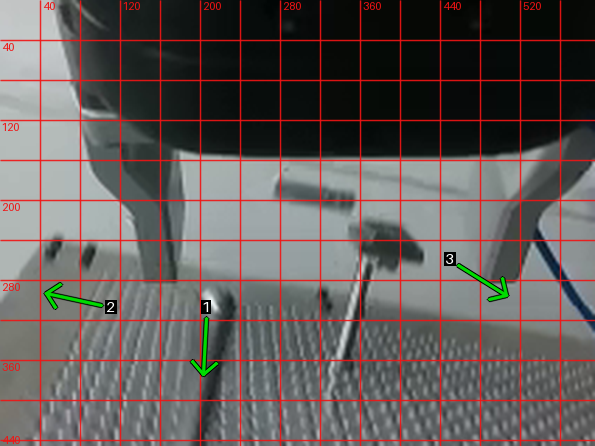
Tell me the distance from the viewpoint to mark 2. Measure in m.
around 0.638 metres

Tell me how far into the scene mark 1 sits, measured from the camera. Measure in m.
around 0.277 metres

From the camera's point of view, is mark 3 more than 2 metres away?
nope

